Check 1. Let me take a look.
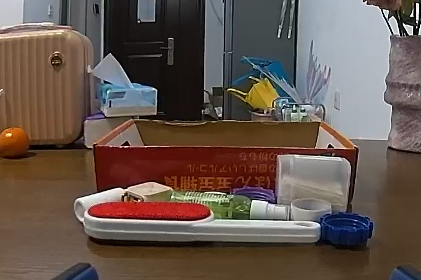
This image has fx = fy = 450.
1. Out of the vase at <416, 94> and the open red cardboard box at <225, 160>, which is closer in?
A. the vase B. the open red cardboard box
B.
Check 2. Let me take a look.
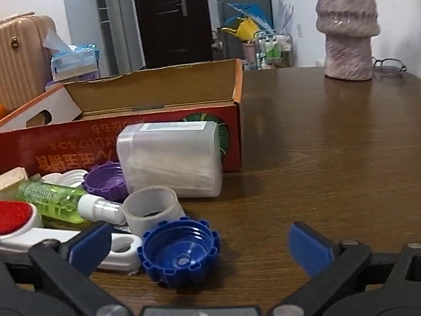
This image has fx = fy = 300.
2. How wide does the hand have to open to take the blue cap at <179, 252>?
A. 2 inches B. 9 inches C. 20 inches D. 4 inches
A.
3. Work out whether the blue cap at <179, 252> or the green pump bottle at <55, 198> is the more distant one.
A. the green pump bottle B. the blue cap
A.
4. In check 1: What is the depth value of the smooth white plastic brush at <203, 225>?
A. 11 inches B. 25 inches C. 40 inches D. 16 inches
D.
